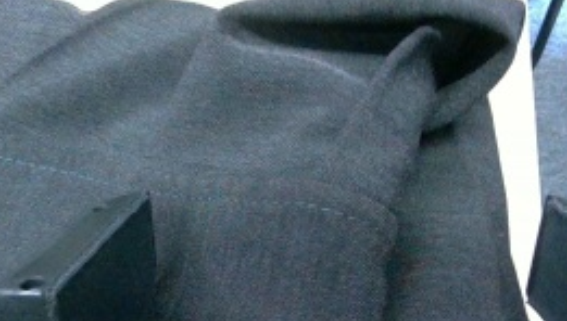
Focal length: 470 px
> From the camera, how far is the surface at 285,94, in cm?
12.4 cm
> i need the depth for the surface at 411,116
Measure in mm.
111 mm
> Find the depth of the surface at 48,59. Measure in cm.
15.0 cm
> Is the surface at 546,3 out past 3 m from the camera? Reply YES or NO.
NO
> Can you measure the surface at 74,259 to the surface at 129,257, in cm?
1.5 cm
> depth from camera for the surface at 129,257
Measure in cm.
8.1 cm
